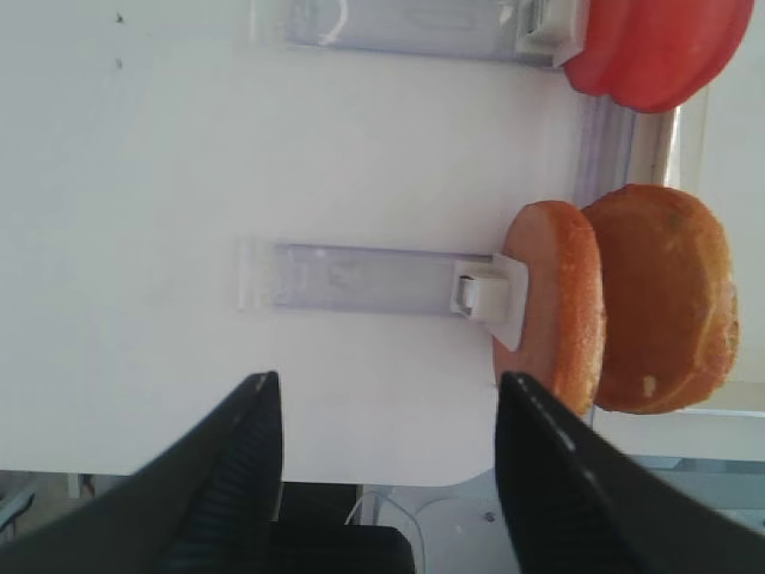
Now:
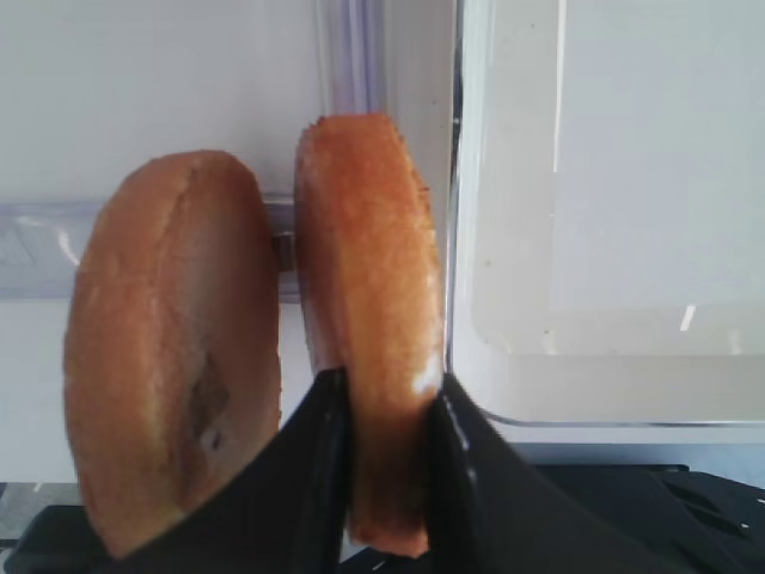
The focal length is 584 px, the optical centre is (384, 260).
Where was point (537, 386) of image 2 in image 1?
hidden
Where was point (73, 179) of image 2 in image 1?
[410, 235]
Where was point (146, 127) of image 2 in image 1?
[463, 207]
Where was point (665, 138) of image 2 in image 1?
[743, 237]
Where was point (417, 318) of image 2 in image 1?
[719, 248]
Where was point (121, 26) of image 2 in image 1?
[467, 153]
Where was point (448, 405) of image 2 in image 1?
on the gripper
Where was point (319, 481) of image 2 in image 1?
on the gripper
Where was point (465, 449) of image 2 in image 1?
on the gripper
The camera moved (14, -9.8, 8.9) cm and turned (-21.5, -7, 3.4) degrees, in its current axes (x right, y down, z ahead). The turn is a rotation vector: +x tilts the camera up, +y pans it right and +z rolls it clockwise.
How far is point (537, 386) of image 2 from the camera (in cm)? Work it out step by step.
Same point in image 1: hidden, so can't triangulate
Depth ≈ 20.1 cm
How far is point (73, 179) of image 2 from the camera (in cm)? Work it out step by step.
Same point in image 1: (410, 235)
Lens distortion: small
Corrected for the turn = (410, 235) rotated by (21.5, 7, -3.4) degrees = (480, -6)
Parallax in x = 480 - 73 = 407 px
Pixels from centre = 480 - 384 = 96 px
Depth = (focal length · move right - pixels from centre · move ahead) / parallax = (584 · 14 - 96 · 8.9) / 407 = (8176 - 854.4) / 407 = 7321.6 / 407 = 18.0 cm
